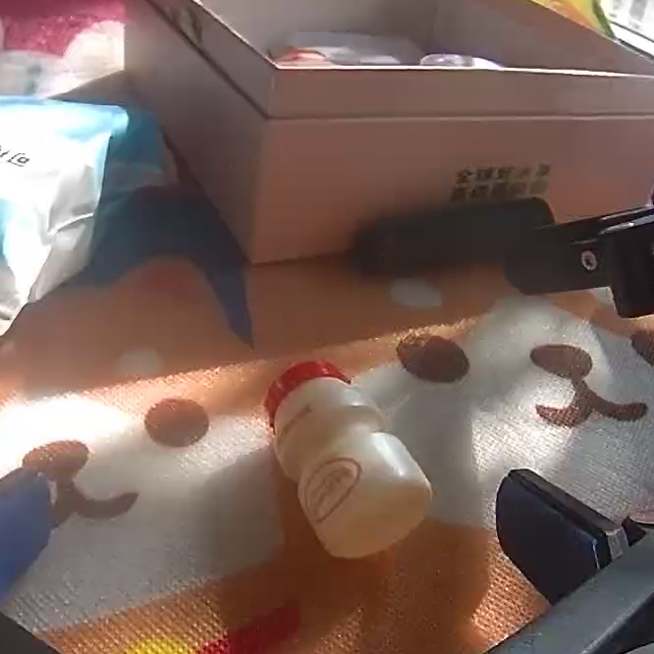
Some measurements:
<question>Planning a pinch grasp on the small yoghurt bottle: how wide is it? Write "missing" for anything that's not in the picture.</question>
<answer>Close to 0.9 inches.</answer>
